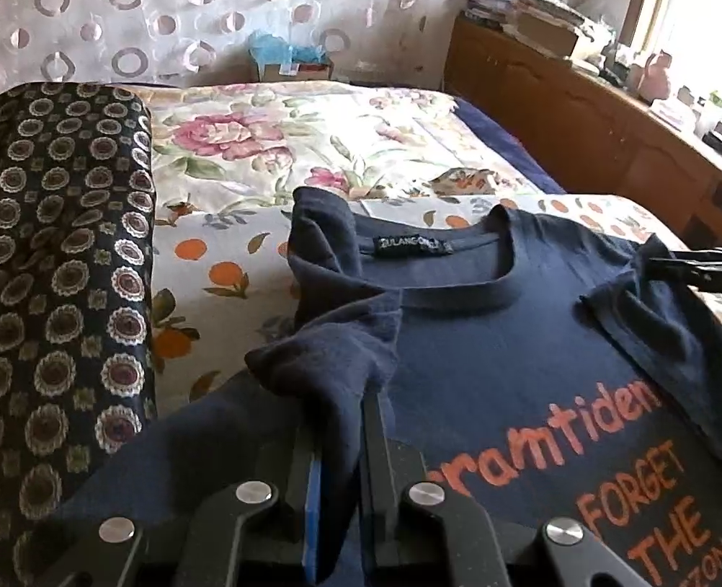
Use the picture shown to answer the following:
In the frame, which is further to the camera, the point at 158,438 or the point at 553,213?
the point at 553,213

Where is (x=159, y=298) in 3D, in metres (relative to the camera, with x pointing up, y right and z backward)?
(-0.003, -0.111, -0.230)

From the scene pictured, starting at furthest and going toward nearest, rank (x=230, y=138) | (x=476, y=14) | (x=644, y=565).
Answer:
(x=476, y=14) > (x=230, y=138) > (x=644, y=565)

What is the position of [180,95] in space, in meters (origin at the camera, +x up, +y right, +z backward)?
(0.529, -0.473, -1.038)

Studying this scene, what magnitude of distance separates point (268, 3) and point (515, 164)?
49.19 inches

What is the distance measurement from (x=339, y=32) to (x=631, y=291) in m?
1.88

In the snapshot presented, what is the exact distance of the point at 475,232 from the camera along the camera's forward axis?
32.9cm

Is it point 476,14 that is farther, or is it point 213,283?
point 476,14

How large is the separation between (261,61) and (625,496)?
1.81 meters

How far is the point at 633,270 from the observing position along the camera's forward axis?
302 millimetres

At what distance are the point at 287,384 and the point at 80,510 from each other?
0.214 feet

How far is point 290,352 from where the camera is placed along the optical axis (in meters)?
0.12

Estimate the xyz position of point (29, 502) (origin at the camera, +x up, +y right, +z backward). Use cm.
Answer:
(-5.4, -8.5, -8.3)

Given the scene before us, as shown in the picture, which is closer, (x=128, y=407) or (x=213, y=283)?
(x=128, y=407)

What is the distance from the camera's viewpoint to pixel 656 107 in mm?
1205

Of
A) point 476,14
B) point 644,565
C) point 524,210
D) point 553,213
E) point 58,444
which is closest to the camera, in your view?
point 58,444

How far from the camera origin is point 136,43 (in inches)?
56.59

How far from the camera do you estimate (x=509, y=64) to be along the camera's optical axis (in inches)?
66.25

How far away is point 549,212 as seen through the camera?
15.31 inches

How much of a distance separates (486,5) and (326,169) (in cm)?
159.5

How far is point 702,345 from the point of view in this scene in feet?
0.84

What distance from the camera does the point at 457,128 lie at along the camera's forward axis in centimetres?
119.5

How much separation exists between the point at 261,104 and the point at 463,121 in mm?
596
